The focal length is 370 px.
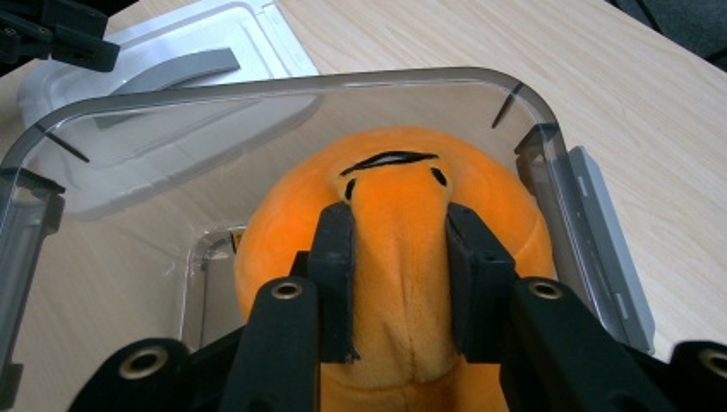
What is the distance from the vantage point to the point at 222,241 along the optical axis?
27.5 centimetres

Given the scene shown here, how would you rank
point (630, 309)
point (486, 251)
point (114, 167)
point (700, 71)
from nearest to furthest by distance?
point (486, 251)
point (630, 309)
point (114, 167)
point (700, 71)

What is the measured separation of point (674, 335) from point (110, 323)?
38.2 centimetres

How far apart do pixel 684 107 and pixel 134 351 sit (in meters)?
0.412

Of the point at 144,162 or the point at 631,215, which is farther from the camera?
the point at 631,215

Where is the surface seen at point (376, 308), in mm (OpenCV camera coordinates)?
(3, 23, 85)

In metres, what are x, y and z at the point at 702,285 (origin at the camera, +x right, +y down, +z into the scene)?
(0.236, 0.055, 0.257)

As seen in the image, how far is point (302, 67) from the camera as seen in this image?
33.3 centimetres

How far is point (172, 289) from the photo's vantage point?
263 millimetres

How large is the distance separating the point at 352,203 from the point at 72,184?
15.3cm

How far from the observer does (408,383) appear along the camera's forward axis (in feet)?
0.279

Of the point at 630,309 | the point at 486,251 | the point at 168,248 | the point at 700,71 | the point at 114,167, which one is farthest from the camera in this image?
the point at 700,71

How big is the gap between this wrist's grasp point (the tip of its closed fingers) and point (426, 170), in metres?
0.030

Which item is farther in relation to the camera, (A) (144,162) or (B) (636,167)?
(B) (636,167)

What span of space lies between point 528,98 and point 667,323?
20.2 centimetres

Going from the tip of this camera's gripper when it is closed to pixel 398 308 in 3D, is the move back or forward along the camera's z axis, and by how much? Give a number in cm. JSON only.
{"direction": "back", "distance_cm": 2.7}

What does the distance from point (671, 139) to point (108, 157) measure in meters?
0.396

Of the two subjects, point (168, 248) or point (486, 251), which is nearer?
point (486, 251)

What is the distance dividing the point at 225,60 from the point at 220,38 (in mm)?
44

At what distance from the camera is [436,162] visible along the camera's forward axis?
0.463 ft

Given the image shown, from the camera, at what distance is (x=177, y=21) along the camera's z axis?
35.3 centimetres

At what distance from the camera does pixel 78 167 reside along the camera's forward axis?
0.178 meters

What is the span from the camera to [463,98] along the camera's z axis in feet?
0.571

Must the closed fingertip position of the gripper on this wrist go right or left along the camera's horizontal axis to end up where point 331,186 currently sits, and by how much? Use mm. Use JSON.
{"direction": "left", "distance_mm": 20}

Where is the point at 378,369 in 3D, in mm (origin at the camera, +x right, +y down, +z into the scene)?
(4, 37, 84)

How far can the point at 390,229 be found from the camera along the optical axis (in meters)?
0.094

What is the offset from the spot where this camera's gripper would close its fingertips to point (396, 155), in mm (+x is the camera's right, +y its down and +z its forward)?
(5, -29, 34)
